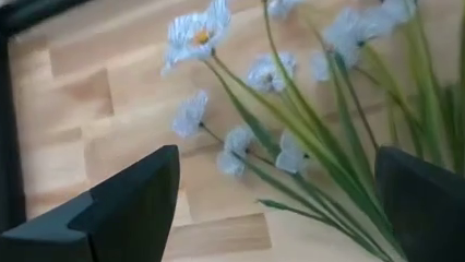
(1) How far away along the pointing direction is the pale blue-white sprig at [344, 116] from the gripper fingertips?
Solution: 3.9 in
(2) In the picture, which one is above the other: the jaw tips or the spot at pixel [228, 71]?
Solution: the spot at pixel [228, 71]
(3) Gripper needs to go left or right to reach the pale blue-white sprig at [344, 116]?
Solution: right
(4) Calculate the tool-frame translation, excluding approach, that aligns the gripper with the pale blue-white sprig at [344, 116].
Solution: 1.9 in right, 1.0 in down
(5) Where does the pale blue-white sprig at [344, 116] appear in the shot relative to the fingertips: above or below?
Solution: above
